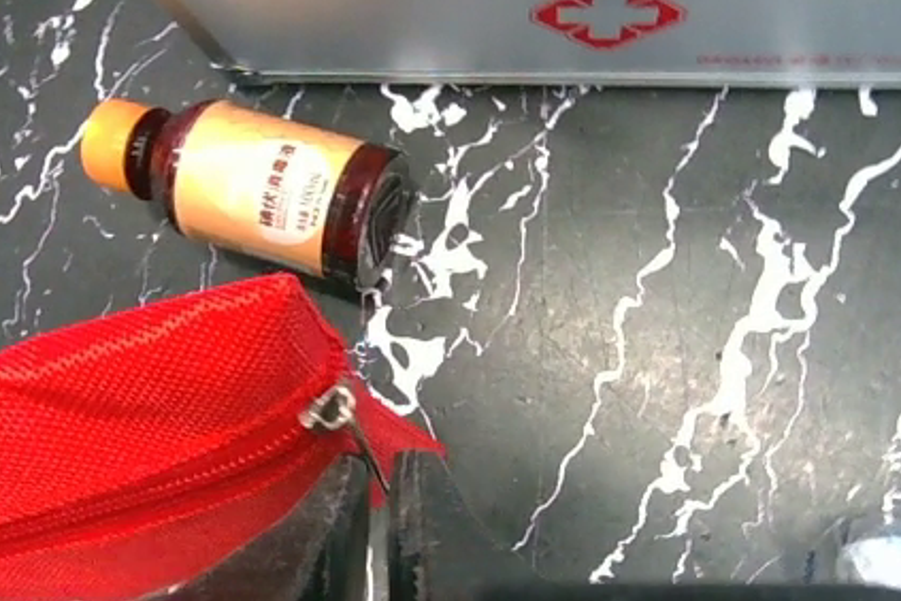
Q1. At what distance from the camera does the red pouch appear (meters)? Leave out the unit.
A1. 0.152

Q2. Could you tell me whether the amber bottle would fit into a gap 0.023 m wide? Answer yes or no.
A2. no

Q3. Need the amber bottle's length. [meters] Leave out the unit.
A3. 0.102

